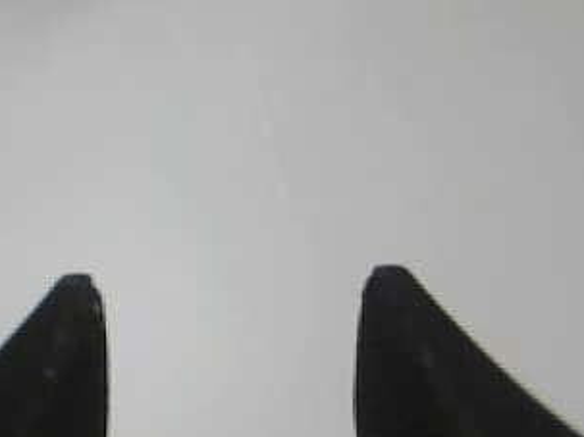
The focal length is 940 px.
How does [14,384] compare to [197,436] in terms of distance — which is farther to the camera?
[197,436]

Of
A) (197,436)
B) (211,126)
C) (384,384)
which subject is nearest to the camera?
(384,384)

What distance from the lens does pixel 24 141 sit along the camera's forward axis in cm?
40.5

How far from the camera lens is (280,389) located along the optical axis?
1.148 feet

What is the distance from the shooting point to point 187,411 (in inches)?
13.53

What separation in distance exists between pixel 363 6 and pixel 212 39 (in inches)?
3.00

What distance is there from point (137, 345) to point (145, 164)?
0.273 feet

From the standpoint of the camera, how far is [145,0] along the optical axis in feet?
1.485

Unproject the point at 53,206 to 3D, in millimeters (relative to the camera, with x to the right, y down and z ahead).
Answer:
(-99, -5, 387)

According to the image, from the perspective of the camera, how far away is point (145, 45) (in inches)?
17.22

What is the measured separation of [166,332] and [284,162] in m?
0.092

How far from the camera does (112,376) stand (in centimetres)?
34.9

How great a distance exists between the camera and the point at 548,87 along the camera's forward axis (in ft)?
1.423

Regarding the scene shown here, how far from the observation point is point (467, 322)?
0.368 meters

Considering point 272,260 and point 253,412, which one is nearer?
point 253,412

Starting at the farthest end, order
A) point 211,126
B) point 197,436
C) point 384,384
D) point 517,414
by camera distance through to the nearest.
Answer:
1. point 211,126
2. point 197,436
3. point 384,384
4. point 517,414

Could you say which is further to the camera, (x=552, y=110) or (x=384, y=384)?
(x=552, y=110)

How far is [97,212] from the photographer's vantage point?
1.268 ft

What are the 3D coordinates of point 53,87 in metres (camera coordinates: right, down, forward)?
(-0.108, -0.059, 0.422)

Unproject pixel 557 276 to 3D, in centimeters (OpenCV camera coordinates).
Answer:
(10.4, 2.2, 38.1)

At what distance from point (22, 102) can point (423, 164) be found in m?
0.179

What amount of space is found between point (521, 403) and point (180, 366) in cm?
27.2

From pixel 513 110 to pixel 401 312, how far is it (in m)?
0.336
